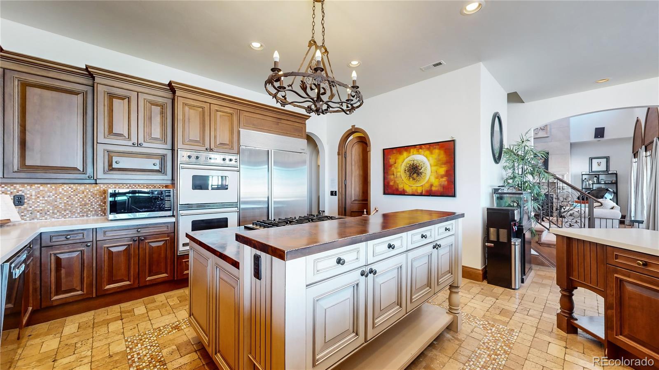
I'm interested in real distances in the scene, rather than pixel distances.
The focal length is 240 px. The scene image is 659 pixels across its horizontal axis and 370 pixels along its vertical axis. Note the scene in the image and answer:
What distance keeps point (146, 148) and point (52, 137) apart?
77 cm

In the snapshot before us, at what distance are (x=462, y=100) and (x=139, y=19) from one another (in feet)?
12.8

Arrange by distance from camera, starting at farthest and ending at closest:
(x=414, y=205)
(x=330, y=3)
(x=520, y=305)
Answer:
1. (x=414, y=205)
2. (x=520, y=305)
3. (x=330, y=3)

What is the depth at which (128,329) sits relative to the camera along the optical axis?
2.18 metres

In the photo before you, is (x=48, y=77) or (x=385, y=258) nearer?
(x=385, y=258)

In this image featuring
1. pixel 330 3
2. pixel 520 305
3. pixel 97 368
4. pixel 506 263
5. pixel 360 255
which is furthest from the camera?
pixel 506 263

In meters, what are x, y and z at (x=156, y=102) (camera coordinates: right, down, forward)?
(-2.14, -1.03, 3.00)

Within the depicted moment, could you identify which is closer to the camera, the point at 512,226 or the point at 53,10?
the point at 53,10

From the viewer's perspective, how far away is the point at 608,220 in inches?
210

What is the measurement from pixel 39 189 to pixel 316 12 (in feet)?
11.2

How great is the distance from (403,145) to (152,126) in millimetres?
3600

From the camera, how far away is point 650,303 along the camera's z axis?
1513 millimetres

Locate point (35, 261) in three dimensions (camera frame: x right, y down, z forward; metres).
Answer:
(-2.66, 0.69, 2.19)

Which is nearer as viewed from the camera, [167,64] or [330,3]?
[330,3]

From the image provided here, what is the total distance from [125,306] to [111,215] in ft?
3.29

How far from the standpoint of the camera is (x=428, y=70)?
3488 millimetres

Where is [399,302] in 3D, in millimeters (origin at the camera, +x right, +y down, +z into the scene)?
(459, 770, 1581)

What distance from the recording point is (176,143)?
9.87 feet

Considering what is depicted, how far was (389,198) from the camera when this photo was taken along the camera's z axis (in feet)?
14.1

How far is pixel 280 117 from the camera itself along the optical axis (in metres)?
4.01

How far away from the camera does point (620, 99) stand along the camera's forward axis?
155 inches

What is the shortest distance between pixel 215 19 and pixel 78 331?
3150 millimetres

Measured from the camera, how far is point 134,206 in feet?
8.84
